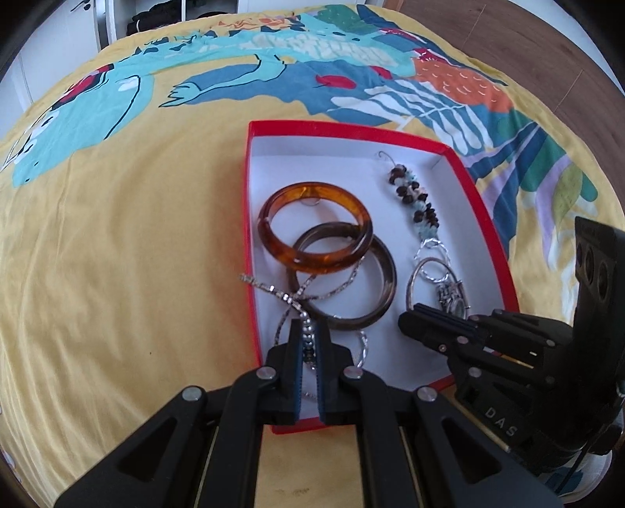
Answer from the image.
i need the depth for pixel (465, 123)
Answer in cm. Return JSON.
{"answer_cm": 30.0}

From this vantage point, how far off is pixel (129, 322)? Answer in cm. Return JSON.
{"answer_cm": 12.5}

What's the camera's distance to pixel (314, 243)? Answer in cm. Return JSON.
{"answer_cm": 16.7}

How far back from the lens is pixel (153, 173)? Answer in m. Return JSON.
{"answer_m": 0.166}

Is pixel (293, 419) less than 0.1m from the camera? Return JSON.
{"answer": true}

